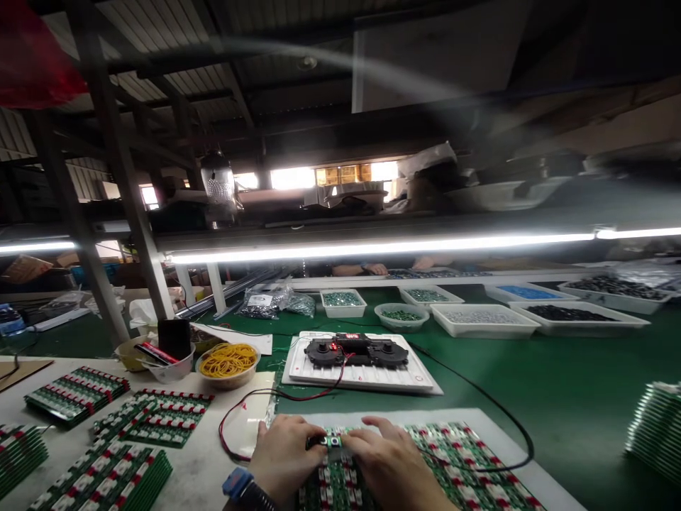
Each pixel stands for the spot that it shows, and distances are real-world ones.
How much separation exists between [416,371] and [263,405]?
0.327m

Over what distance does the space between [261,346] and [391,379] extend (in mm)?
326

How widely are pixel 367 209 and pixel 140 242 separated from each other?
1.731ft

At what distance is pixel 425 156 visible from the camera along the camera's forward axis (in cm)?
61.7

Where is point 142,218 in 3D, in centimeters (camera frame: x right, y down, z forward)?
(-43.1, -11.1, 40.2)

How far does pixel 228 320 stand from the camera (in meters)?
0.747

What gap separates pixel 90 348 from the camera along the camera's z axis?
20.56 inches

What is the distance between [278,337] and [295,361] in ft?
0.489

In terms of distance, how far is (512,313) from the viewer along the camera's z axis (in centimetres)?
79.8

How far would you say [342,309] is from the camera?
2.640ft

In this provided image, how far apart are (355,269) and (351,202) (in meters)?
0.843

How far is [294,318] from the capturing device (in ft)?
2.622

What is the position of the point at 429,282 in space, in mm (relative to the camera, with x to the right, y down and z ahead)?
(353, 154, 1071)

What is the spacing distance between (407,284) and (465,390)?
0.584 m

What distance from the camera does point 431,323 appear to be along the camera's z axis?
2.527ft

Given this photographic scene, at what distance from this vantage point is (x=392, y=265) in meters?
1.338

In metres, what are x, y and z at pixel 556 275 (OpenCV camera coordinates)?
(0.796, 0.107, 1.116)

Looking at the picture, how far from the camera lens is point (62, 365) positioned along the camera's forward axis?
40.8 centimetres
